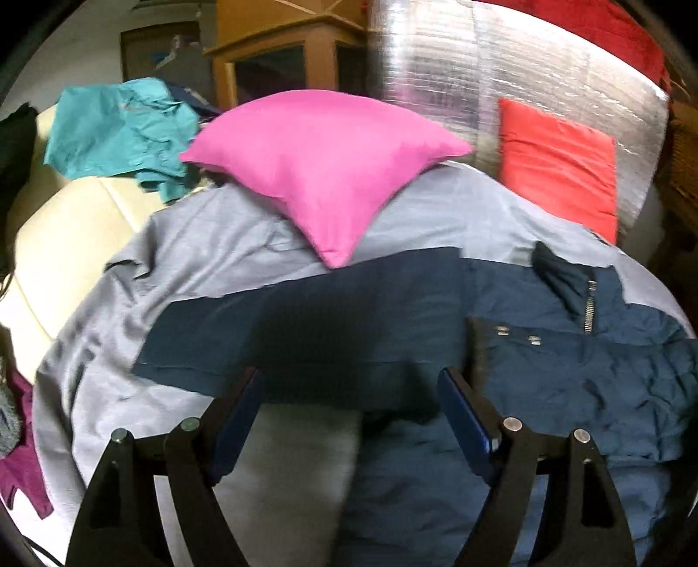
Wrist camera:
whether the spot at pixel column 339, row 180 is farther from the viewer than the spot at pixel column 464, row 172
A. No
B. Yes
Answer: A.
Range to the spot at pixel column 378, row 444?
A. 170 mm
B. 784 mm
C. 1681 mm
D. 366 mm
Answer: A.
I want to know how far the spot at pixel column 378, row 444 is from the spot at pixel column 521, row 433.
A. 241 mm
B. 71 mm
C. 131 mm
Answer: C.
